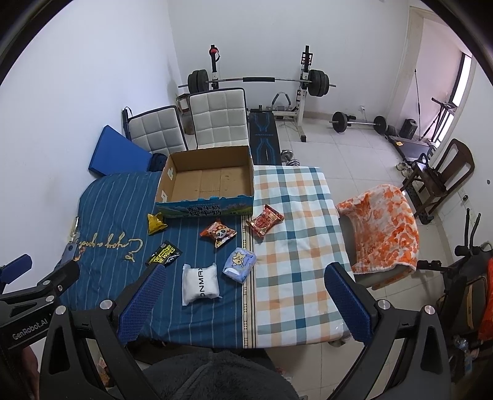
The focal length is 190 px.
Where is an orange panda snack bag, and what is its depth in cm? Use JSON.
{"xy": [219, 232], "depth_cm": 56.7}
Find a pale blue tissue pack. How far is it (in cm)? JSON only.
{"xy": [239, 265], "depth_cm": 52.2}
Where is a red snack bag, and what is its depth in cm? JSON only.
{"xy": [265, 221], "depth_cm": 60.2}
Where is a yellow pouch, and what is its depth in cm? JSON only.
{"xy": [156, 224], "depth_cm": 59.7}
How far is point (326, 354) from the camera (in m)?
0.83
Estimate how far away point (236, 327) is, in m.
0.45
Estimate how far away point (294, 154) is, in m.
1.81
